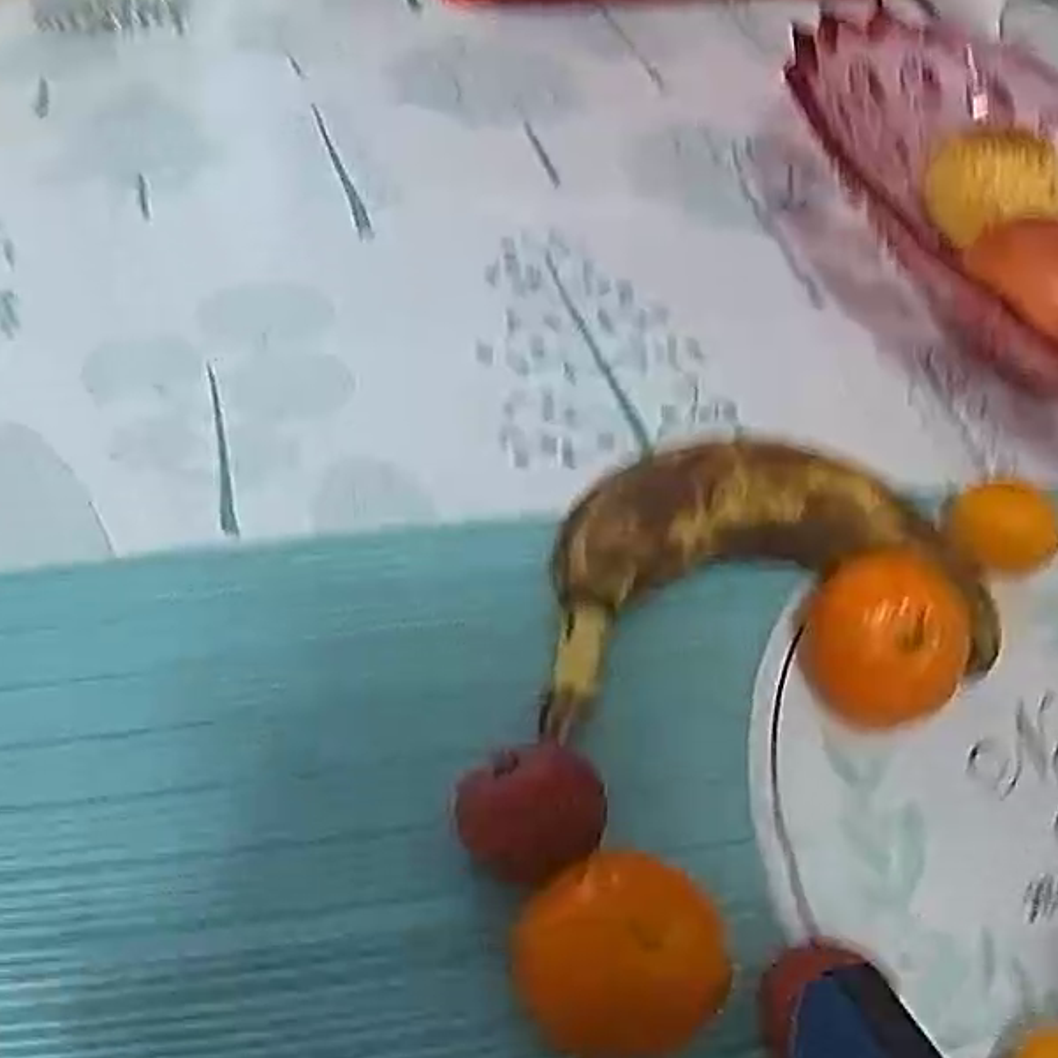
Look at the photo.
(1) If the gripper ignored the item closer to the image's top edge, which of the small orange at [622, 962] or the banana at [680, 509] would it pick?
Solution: the small orange
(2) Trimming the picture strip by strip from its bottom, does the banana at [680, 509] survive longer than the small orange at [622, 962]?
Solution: yes
